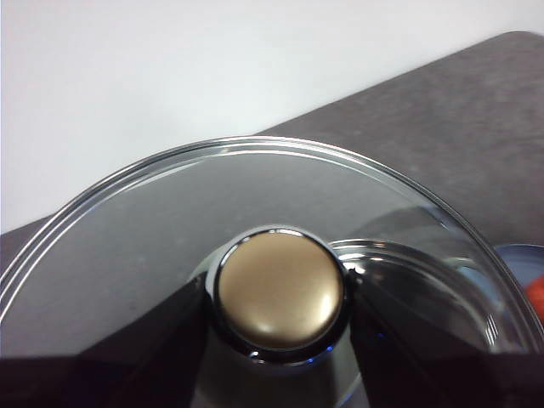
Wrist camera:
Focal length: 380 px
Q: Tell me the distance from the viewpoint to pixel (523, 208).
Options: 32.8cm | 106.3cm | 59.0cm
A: 59.0cm
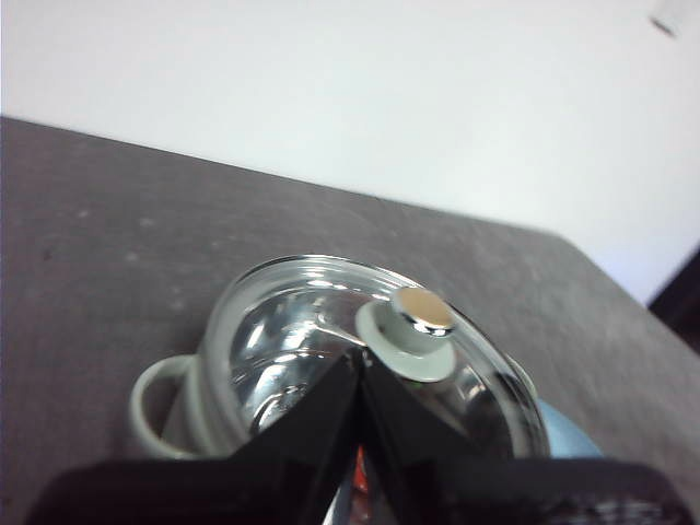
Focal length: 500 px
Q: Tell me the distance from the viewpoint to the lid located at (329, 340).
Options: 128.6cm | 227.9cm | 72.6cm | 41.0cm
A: 41.0cm
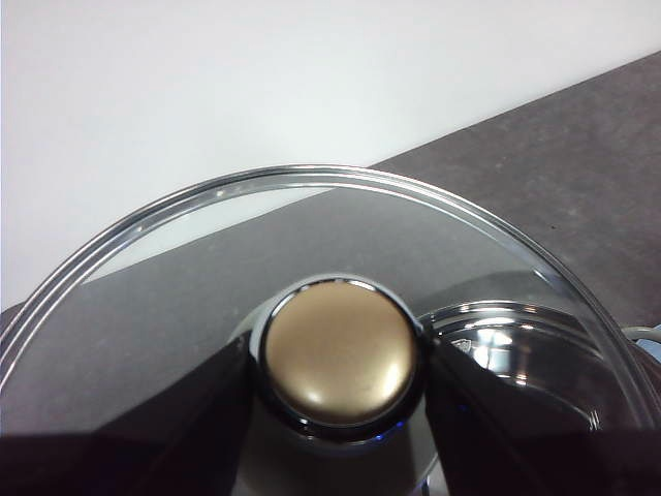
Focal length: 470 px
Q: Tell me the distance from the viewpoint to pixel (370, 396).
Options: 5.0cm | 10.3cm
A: 10.3cm
